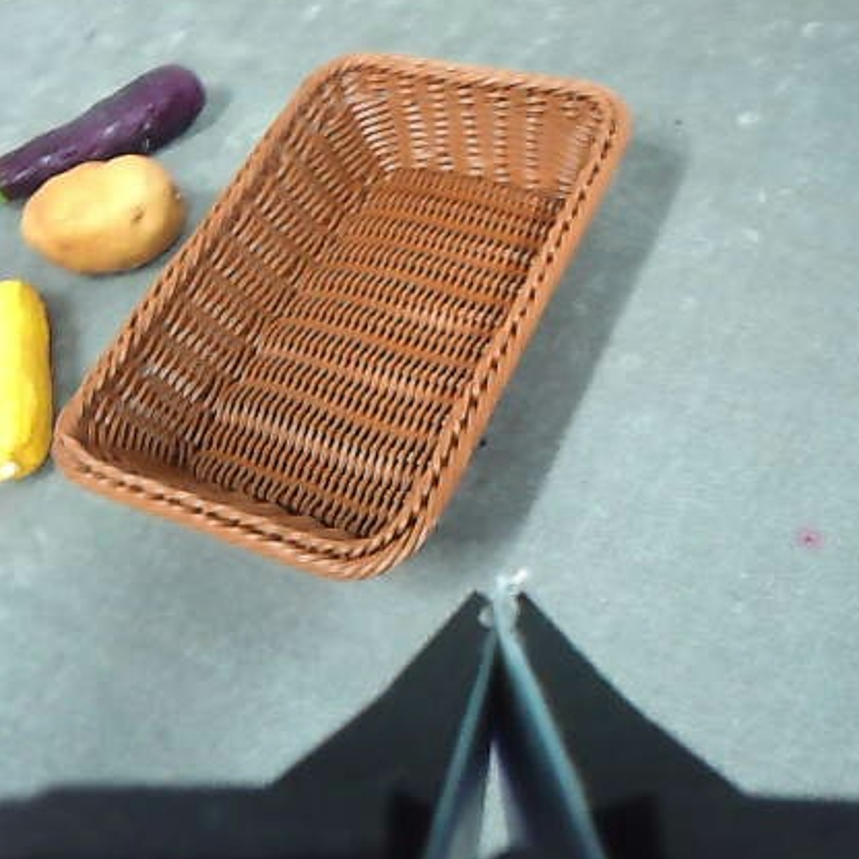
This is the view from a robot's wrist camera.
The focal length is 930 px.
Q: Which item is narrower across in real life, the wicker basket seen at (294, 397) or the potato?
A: the potato
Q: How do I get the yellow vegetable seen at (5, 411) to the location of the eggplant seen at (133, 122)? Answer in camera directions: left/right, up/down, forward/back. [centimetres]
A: 1.6 cm right, 18.8 cm up, 12.2 cm forward
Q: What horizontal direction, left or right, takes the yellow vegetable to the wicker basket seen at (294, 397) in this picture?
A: right
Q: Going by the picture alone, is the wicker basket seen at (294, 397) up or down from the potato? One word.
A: down
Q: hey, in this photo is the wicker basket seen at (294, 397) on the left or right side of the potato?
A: right
